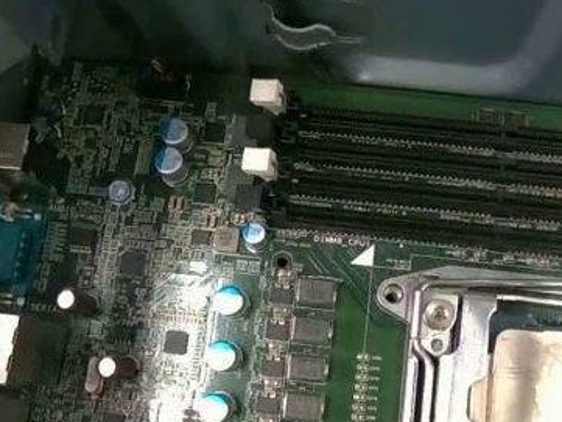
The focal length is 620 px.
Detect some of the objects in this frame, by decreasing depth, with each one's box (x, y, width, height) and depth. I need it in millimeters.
1. cylindrical capacitor: [107, 179, 28, 27], 178 mm
2. cylindrical capacitor: [159, 117, 36, 37], 175 mm
3. cylindrical capacitor: [153, 146, 37, 39], 174 mm
4. cylindrical capacitor: [241, 221, 28, 33], 169 mm
5. cylindrical capacitor: [212, 283, 37, 35], 166 mm
6. cylindrical capacitor: [205, 339, 38, 33], 163 mm
7. cylindrical capacitor: [56, 288, 42, 30], 163 mm
8. cylindrical capacitor: [97, 355, 43, 25], 160 mm

